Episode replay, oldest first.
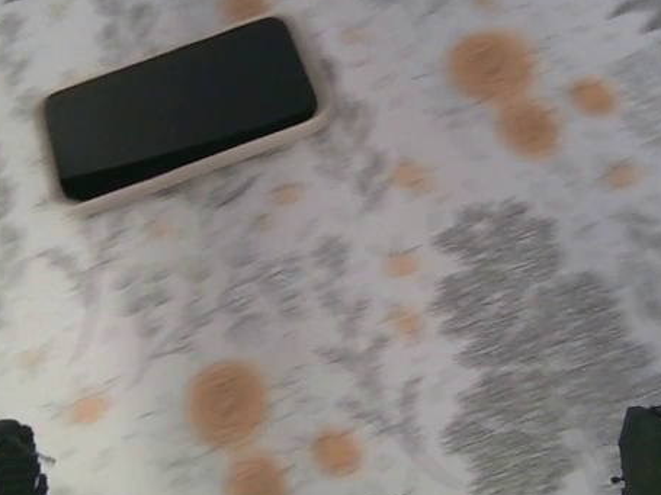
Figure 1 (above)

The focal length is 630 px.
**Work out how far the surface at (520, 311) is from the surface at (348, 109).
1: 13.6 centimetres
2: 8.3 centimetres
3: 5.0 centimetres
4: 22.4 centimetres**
1

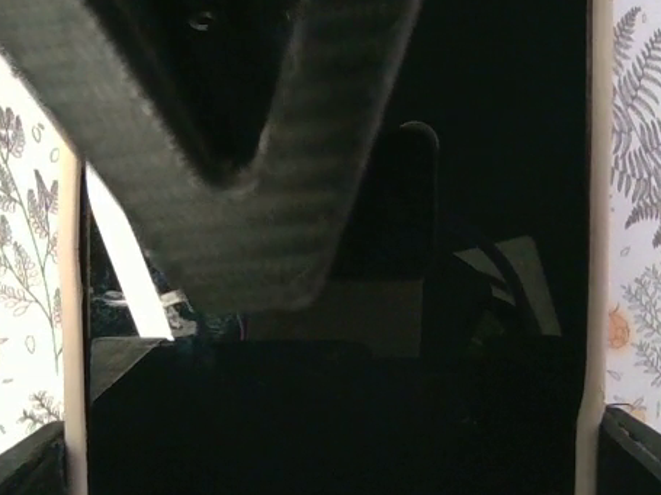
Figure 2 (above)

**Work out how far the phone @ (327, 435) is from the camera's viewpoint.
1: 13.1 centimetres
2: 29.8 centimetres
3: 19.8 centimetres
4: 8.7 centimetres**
4

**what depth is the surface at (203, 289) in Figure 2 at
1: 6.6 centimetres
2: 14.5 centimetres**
1

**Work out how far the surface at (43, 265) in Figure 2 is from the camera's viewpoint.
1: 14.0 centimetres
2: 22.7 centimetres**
2

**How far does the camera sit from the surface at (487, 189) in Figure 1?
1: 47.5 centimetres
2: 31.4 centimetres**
2

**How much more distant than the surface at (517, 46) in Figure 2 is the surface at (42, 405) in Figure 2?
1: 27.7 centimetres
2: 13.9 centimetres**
2

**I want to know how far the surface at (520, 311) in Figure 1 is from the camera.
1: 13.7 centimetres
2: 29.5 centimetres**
2

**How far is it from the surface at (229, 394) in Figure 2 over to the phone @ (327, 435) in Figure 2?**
1.5 centimetres.

